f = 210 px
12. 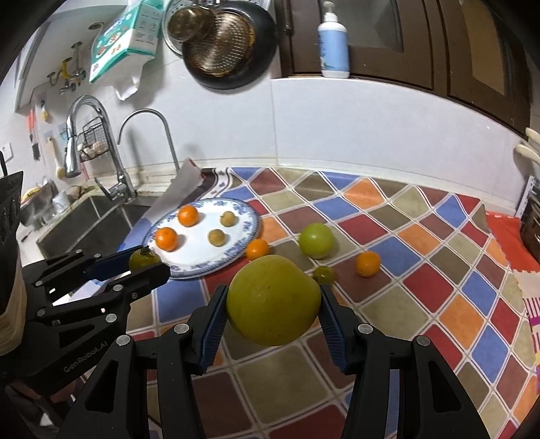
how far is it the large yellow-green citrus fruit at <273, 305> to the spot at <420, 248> ~31.1 centimetres
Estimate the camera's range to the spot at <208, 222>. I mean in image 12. ~38.3 centimetres
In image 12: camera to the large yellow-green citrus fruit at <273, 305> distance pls ~9.2 centimetres
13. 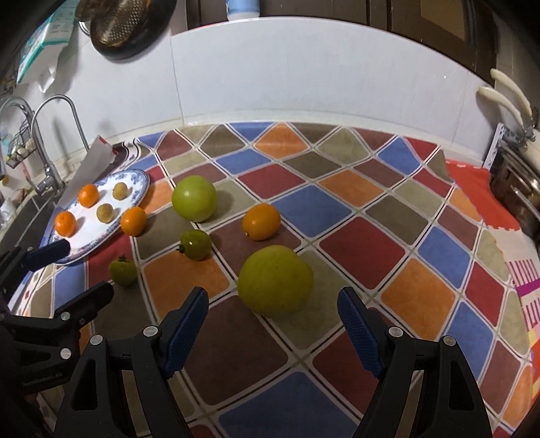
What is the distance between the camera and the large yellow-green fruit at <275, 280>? ~12.3 centimetres
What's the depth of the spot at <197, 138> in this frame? ~35.4 centimetres
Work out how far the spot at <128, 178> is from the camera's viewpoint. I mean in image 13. ~29.5 centimetres
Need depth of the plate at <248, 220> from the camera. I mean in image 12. ~36.3 centimetres
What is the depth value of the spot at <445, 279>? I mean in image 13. ~15.5 centimetres
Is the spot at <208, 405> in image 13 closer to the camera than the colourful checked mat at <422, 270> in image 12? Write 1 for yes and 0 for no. 1
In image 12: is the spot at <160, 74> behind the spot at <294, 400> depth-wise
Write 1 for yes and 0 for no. 1
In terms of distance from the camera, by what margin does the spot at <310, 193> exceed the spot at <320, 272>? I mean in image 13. ~7.6 centimetres
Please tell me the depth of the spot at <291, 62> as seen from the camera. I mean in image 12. ~36.5 centimetres
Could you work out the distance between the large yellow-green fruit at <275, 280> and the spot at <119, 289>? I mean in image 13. ~16.1 centimetres
